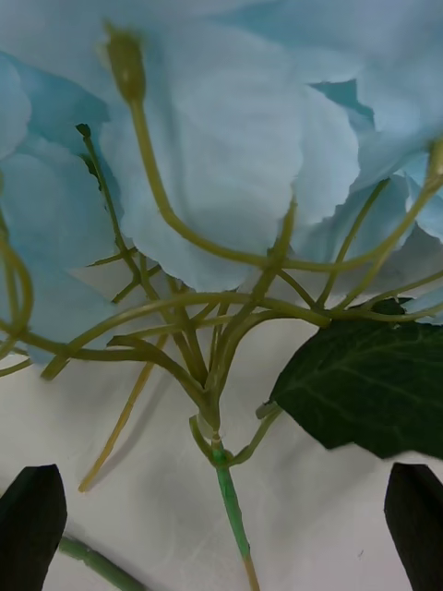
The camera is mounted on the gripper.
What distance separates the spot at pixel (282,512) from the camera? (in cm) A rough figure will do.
13 centimeters
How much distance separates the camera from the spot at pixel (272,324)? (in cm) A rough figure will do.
12 centimeters
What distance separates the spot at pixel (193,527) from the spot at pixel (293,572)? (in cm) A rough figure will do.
4 centimeters
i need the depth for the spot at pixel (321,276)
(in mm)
111 millimeters
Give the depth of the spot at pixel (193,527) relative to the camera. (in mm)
141 millimeters
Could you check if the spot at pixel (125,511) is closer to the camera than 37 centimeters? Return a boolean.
True
